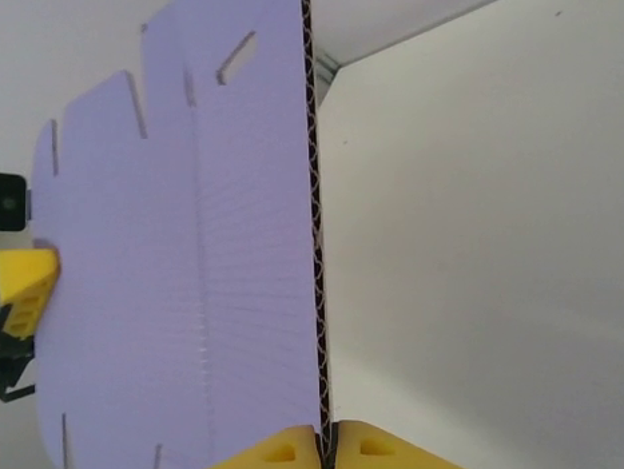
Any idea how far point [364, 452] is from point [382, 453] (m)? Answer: 0.003 m.
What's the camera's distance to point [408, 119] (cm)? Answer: 55.7 cm.
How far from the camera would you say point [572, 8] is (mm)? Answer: 421 mm.
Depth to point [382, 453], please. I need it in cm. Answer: 7.9 cm.
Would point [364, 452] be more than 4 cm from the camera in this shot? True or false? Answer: True.
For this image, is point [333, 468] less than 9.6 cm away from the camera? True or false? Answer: True.
